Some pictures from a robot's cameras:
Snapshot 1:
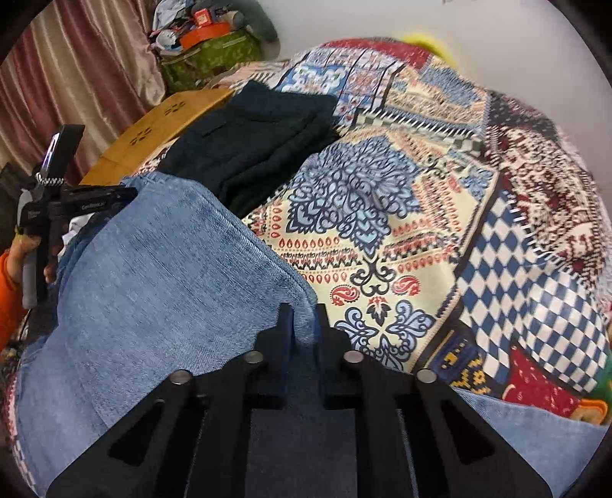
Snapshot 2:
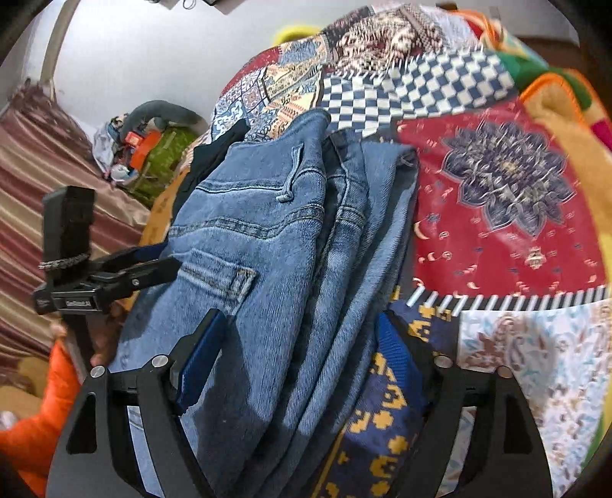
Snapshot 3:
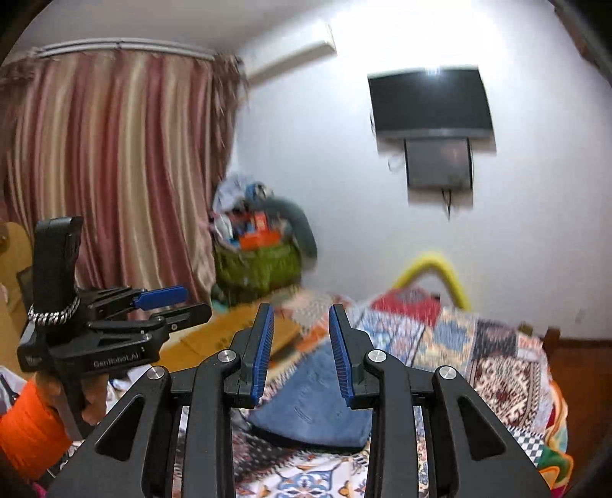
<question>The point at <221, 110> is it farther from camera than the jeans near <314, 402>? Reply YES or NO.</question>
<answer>YES</answer>
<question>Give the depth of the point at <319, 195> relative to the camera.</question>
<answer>163.9 centimetres</answer>
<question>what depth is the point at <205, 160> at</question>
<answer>171.1 centimetres</answer>
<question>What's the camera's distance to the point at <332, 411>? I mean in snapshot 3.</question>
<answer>36.5 centimetres</answer>
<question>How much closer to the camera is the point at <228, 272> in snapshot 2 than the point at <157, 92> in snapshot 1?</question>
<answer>92.4 centimetres</answer>
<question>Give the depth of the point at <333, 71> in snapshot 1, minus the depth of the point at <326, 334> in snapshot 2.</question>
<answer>24.3 centimetres</answer>
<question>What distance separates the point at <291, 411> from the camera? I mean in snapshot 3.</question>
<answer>38.8 centimetres</answer>
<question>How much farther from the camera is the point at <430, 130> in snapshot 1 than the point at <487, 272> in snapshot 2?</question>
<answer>15.5 centimetres</answer>
